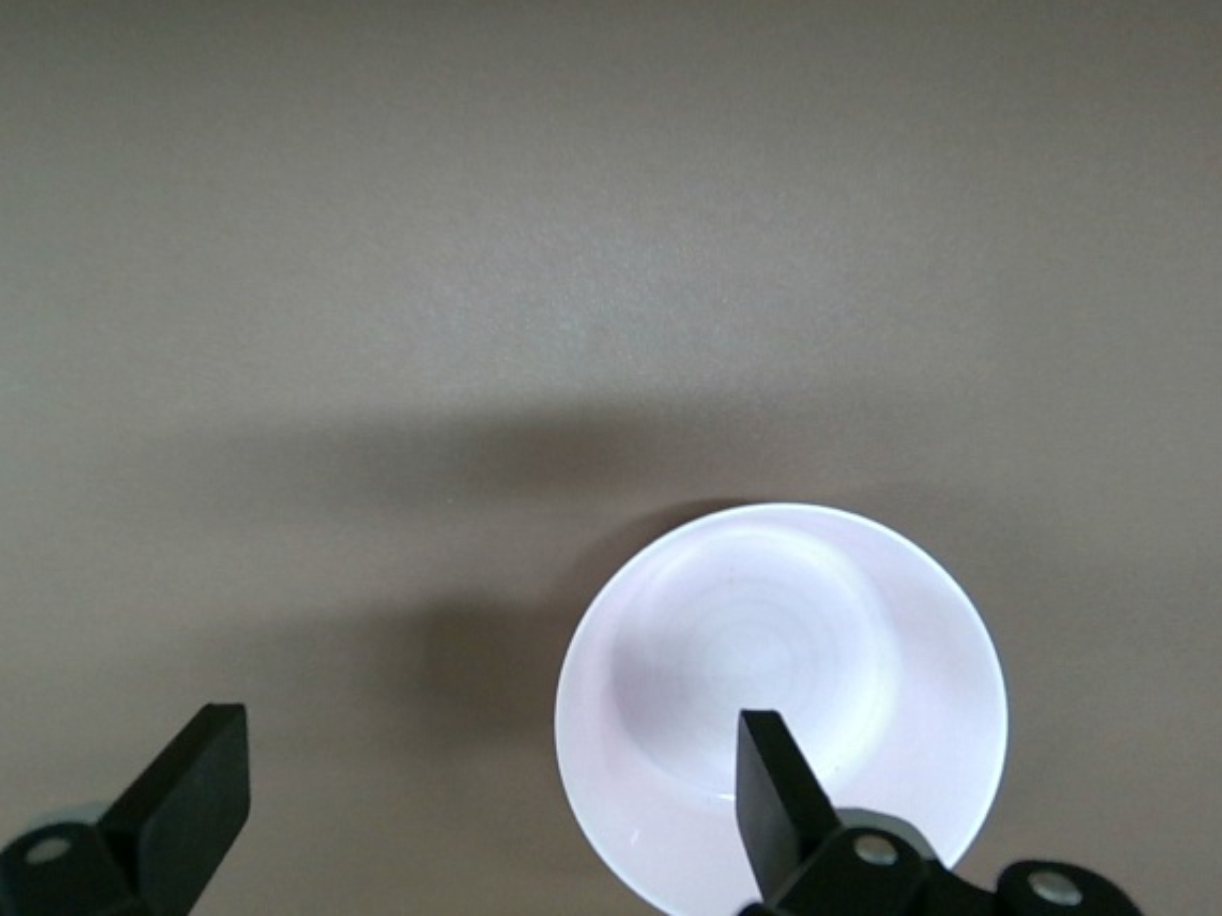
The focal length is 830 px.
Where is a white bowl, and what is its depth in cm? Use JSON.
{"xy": [810, 615], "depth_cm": 26.4}
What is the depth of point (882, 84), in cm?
25.5
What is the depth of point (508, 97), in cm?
25.8
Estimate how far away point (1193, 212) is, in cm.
25.5
